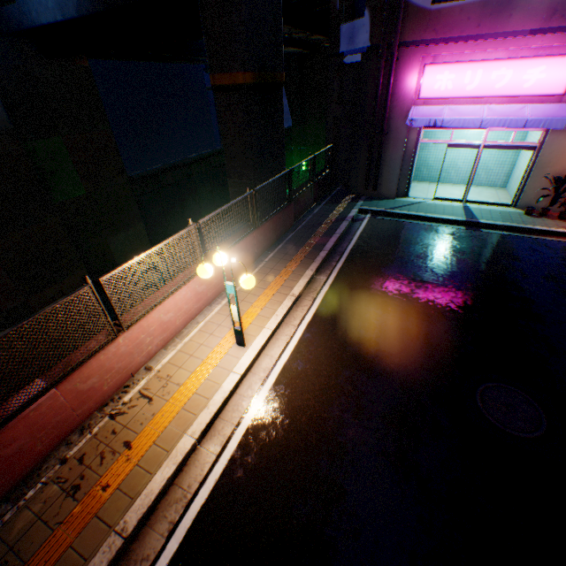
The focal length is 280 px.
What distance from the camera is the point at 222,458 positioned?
4.58 meters

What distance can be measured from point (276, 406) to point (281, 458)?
2.99 feet

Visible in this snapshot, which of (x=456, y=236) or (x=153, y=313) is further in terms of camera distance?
(x=456, y=236)

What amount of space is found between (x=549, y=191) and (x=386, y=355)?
10525 mm

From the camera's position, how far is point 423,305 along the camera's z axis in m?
7.46

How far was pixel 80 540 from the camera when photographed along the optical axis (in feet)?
12.0

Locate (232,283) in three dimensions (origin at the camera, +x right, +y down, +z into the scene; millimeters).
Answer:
(-957, 8, 5328)

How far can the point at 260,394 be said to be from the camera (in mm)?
5500

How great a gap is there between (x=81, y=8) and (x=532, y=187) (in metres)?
18.0

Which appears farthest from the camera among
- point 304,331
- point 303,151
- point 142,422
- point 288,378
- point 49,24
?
point 303,151

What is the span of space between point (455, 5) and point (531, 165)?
6.33 m

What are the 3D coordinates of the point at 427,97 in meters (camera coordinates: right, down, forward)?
(5.68, -7.28, 11.12)

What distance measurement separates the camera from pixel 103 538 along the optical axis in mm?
3658

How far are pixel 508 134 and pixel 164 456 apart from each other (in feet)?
58.6

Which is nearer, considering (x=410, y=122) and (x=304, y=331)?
(x=304, y=331)

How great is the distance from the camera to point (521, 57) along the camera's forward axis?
9.52 metres

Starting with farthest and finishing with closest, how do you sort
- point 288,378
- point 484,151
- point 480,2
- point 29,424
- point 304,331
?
point 484,151 → point 480,2 → point 304,331 → point 288,378 → point 29,424

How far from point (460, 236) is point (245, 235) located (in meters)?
8.07

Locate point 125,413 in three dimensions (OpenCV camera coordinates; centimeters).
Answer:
(-283, 234, 507)

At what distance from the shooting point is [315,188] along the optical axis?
43.1 ft

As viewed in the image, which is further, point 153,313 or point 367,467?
point 153,313

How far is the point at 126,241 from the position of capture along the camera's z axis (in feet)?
64.4

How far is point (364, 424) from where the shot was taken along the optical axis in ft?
16.2
